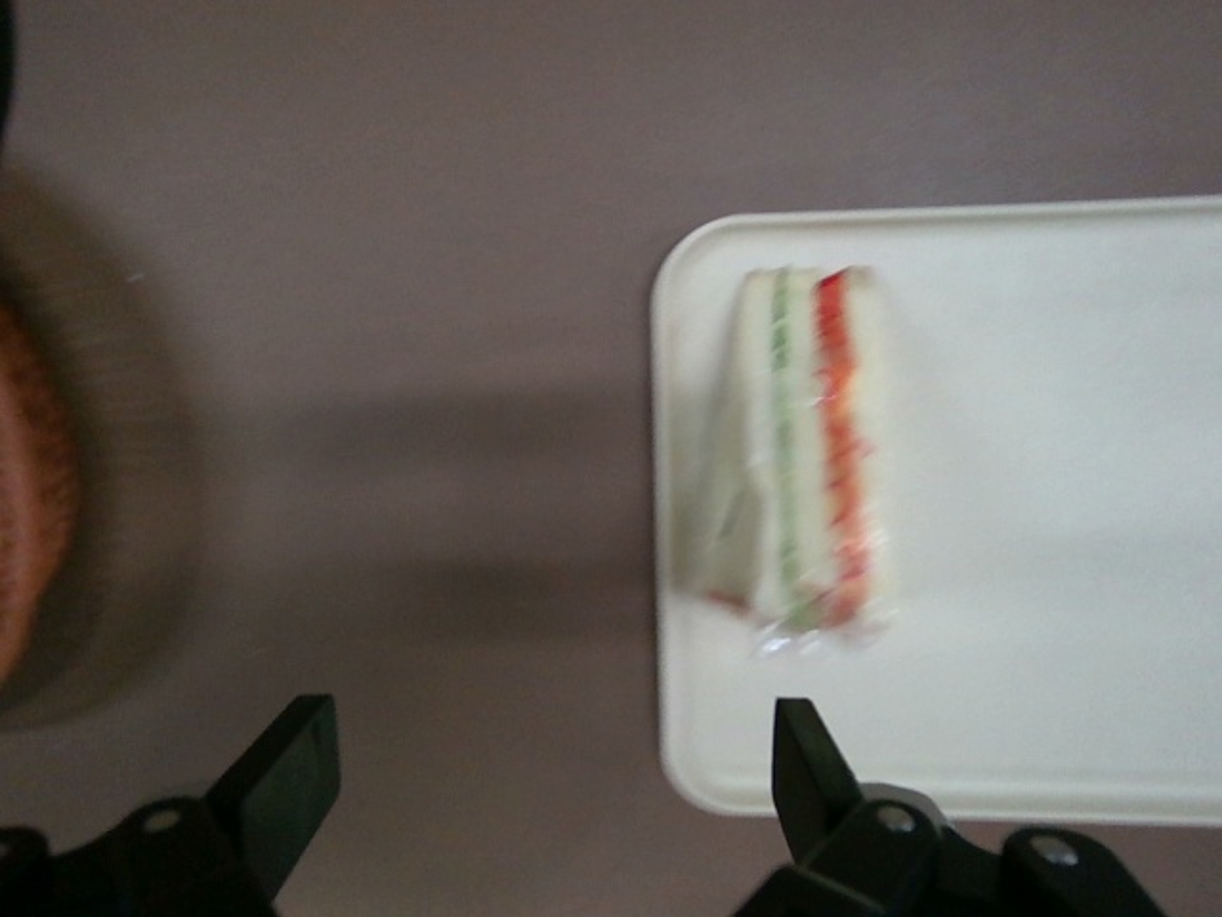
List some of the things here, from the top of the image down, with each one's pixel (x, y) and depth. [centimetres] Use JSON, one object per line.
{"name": "brown round object", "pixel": [39, 478], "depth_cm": 29.1}
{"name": "white tray", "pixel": [1053, 501], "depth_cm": 31.2}
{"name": "wrapped sandwich", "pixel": [791, 539], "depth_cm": 23.9}

